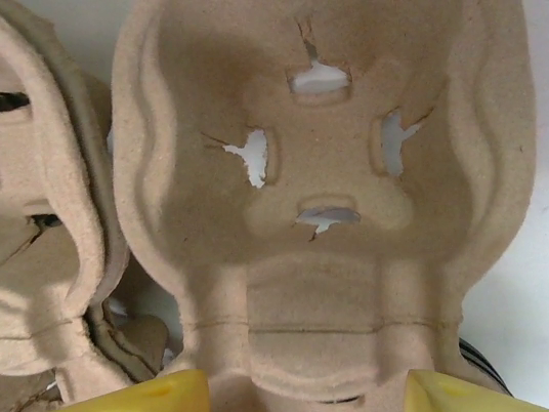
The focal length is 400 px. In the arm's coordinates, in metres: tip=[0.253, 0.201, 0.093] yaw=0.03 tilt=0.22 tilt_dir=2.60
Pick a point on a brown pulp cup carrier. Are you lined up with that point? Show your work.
Brown pulp cup carrier: pixel (306, 332)
Going straight down, the gripper lands at: (309, 379)
Offset right in the picture ≈ -0.002 m
Offset up in the picture ≈ 0.011 m
Picture right, in the arm's axes = (cos(yaw), sin(yaw)) = (cos(0.03), sin(0.03)) = (1.000, 0.030)
Picture up, in the arm's axes = (-sin(yaw), cos(yaw)) = (-0.030, 1.000)
Move = offset right · picture right + offset up · picture up = -0.002 · (1.000, 0.030) + 0.011 · (-0.030, 1.000) = (-0.002, 0.011) m
Goal = tip + move = (0.253, 0.201) + (-0.002, 0.011) = (0.251, 0.212) m
Distance to move = √((-0.002)² + 0.011²) = 0.011 m
Lined up (within 0.02 m)? 0.011 < 0.02, so yes
